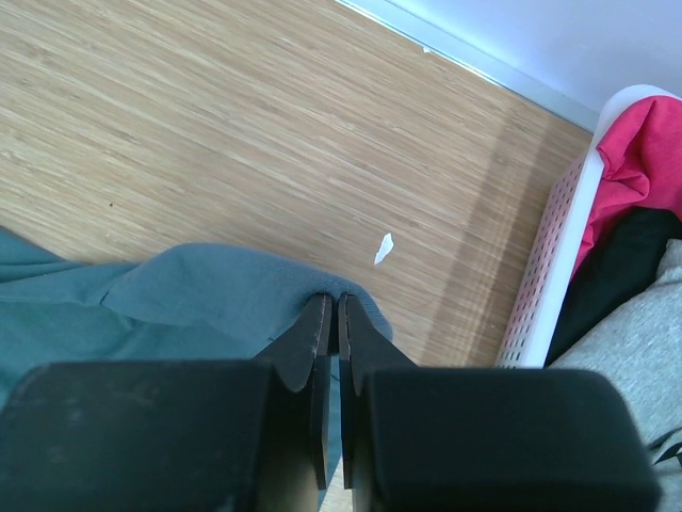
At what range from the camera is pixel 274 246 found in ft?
1.105

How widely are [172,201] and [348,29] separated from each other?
21.6cm

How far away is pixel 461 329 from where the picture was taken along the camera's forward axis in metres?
0.355

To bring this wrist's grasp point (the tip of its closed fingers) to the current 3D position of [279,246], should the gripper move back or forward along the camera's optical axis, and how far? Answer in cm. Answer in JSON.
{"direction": "forward", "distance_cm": 18.8}

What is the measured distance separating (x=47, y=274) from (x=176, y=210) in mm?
99

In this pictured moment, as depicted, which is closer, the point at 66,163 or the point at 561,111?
the point at 66,163

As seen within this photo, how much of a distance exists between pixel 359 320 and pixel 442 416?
0.083 m

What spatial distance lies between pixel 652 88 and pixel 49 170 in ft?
1.450

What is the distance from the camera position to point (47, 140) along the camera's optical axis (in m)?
0.316

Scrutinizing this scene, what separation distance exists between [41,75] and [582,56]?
0.451 m

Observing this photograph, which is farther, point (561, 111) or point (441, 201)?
point (561, 111)

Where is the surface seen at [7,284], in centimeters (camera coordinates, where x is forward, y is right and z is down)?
(29.0, -23.5, 2.0)

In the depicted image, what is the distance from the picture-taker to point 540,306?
262mm

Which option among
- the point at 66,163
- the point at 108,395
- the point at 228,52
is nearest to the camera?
the point at 108,395

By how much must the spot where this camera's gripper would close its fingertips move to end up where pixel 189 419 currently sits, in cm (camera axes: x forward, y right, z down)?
(-11.7, -0.9, -0.5)

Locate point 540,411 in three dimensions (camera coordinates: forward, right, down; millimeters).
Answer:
(32, 15, 12)

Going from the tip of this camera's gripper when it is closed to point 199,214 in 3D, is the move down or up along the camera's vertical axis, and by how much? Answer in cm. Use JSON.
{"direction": "up", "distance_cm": 5.0}

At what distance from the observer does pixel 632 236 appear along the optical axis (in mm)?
324

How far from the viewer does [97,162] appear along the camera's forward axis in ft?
1.051

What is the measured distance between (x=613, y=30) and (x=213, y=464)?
42.6cm

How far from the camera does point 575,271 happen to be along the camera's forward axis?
0.334 metres

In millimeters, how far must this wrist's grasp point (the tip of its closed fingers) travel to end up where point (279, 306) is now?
28

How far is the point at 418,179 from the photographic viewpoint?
0.365 meters

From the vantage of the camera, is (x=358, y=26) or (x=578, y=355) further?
(x=358, y=26)

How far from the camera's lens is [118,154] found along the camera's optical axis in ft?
1.063

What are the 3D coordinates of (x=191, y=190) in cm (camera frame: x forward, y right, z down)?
(33.1, -12.0, -5.2)

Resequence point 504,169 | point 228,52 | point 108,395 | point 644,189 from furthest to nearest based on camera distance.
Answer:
point 504,169
point 228,52
point 644,189
point 108,395
